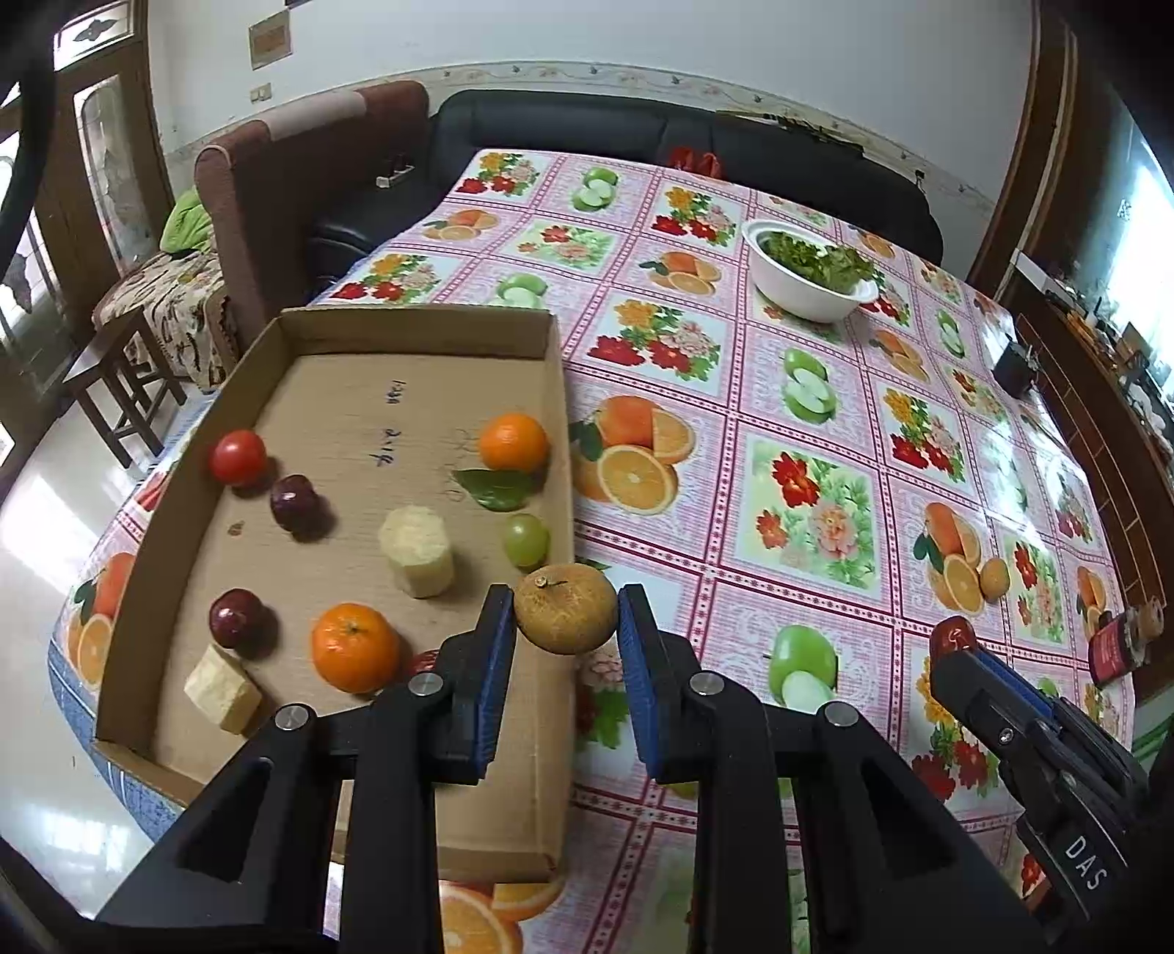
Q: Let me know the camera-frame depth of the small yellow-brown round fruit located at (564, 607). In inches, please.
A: It's 4.2 inches away.
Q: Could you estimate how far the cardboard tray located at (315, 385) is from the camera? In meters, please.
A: That's 0.272 meters.
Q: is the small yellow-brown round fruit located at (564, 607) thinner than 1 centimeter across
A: no
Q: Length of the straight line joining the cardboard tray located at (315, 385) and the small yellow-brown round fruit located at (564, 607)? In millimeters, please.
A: Straight line: 256 millimeters.
